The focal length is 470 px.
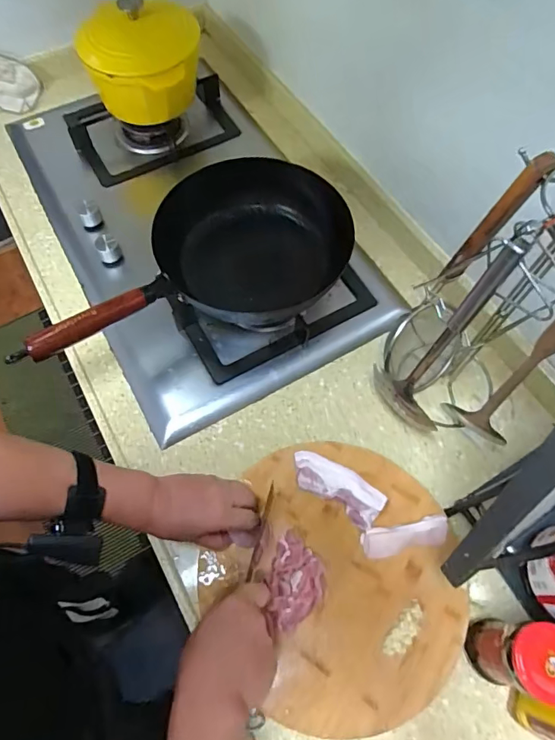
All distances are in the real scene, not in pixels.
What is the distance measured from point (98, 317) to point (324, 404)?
1.098 ft

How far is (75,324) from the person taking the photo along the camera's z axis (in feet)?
1.802

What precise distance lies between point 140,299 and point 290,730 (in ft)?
1.720

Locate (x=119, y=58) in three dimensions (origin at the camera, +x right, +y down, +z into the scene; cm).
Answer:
(-24.6, -48.2, 71.3)

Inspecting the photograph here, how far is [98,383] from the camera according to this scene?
69.7cm

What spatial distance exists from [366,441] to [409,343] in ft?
0.550

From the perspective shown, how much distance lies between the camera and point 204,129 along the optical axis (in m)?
0.923

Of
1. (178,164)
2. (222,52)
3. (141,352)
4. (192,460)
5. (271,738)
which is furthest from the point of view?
(222,52)

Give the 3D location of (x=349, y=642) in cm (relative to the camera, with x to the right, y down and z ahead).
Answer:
(8.2, 31.4, 55.3)

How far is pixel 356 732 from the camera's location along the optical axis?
515 mm

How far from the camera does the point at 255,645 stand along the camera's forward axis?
0.453 metres

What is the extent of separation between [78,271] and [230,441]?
0.412 m

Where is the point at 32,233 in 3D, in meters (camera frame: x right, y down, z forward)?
(-0.421, -0.235, 0.790)

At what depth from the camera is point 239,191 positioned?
2.393ft

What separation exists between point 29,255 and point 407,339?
0.635 m

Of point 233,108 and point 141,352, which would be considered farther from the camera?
point 233,108

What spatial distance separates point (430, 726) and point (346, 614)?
0.461ft

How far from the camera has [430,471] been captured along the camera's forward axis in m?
0.661

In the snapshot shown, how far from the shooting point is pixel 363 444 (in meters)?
0.662

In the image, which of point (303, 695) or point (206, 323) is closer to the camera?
point (303, 695)

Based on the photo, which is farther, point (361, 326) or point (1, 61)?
point (1, 61)

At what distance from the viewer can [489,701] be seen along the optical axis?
551 mm

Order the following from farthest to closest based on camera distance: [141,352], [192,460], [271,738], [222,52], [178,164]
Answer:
[222,52]
[178,164]
[141,352]
[192,460]
[271,738]
